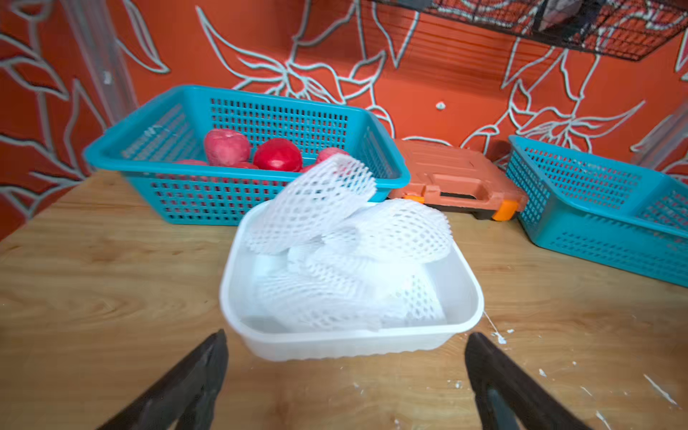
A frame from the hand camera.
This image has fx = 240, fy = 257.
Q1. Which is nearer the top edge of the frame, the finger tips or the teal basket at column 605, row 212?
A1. The teal basket at column 605, row 212

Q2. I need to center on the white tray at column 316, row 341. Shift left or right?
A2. Left

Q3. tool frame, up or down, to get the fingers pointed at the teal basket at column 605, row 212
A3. Down

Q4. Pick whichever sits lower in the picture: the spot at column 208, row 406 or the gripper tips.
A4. The spot at column 208, row 406

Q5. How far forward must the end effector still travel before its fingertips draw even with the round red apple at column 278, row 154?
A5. 29.6 centimeters

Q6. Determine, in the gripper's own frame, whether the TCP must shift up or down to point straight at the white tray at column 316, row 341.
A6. Down

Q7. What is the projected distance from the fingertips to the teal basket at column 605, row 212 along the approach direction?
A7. 23.0 centimeters

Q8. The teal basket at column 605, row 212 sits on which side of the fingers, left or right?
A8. Right

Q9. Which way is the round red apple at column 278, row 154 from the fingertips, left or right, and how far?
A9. 10.5 centimeters left

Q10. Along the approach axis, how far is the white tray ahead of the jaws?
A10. 6.0 centimeters

